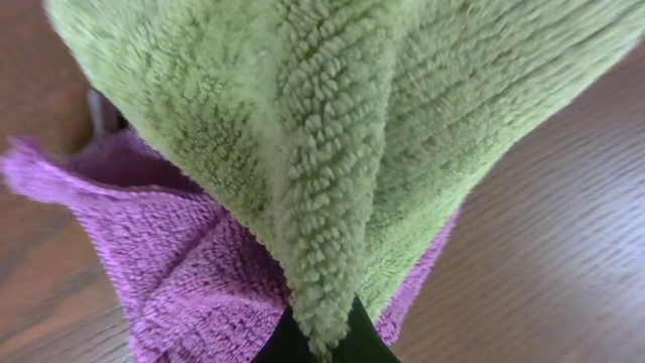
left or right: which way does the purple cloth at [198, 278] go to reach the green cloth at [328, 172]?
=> Right
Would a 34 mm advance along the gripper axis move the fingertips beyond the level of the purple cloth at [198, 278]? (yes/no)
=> Yes
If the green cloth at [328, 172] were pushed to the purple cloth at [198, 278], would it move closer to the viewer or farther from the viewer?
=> Farther
